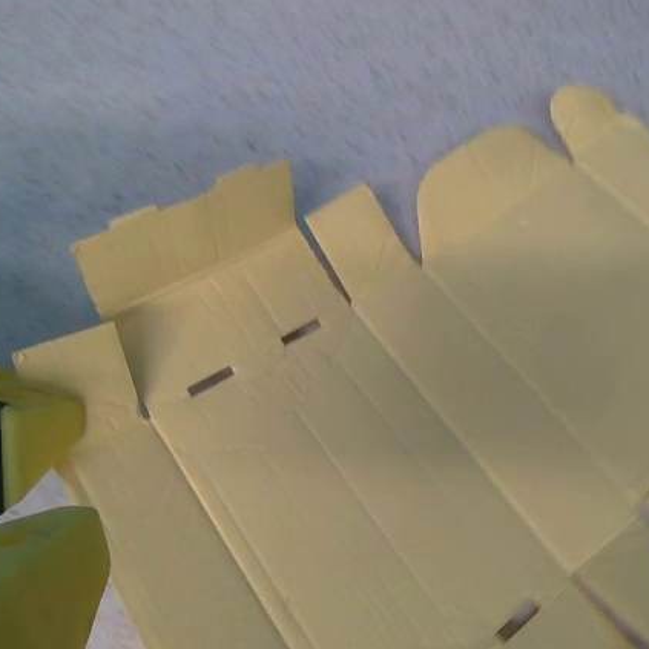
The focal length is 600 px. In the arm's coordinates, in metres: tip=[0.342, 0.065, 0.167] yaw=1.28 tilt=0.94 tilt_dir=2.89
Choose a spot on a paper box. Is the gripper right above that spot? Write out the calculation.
Paper box: at (388, 476)
Spot straight below the gripper: (400, 586)
Gap right in the picture ≈ -0.003 m
Gap up in the picture ≈ 0.043 m
Picture right, in the arm's axes = (cos(yaw), sin(yaw)) = (cos(1.28), sin(1.28)) = (0.287, 0.958)
Picture up, in the arm's axes = (-sin(yaw), cos(yaw)) = (-0.958, 0.287)
Move = gap right × picture right + gap up × picture up = -0.003 × (0.287, 0.958) + 0.043 × (-0.958, 0.287) = (-0.042, 0.009) m
Goal = tip + move = (0.342, 0.065) + (-0.042, 0.009) = (0.300, 0.074) m
Distance to move = √((-0.042)² + 0.009²) = 0.043 m
Lined up (within 0.02 m)? 0.043 ≥ 0.02, so no
